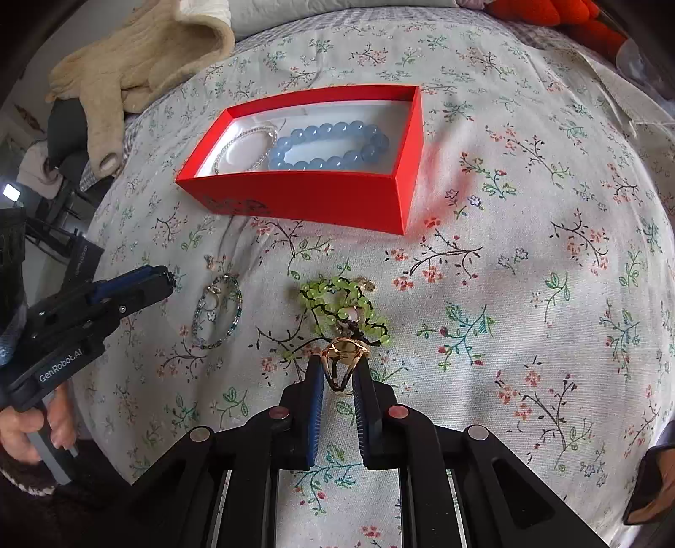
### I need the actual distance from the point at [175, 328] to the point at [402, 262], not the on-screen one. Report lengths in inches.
about 7.6 inches

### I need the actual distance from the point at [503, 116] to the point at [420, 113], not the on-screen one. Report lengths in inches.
about 4.1 inches

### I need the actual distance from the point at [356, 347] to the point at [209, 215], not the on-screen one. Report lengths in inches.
about 7.8 inches

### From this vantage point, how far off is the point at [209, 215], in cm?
about 22.3 centimeters

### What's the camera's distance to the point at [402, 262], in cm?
about 15.1 centimeters

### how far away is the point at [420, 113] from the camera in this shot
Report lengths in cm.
about 13.9 centimeters

